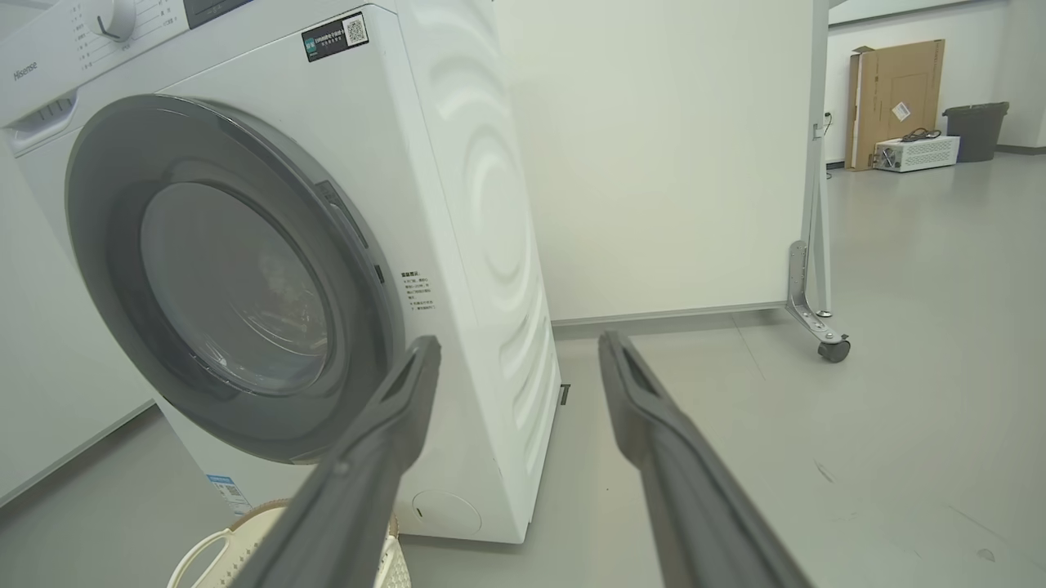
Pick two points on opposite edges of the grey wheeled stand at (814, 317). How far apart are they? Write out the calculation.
True span ≈ 26.4 cm
Opposite edges: (789, 259), (834, 362)
Span in pixels = √((834 − 789)² + (362 − 259)²) = 112 px
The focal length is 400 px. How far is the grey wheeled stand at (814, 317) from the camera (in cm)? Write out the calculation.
Distance = focal length × true span ÷ span in pixels = 400 × 26.4 ÷ 112 = 94.3 cm
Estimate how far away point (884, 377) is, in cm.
80.0
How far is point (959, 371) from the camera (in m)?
0.767
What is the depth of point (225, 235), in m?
0.508
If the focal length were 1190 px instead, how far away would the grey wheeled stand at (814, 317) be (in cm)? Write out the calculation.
Distance = focal length × true span ÷ span in pixels = 1190 × 26.4 ÷ 112 = 280.5 cm
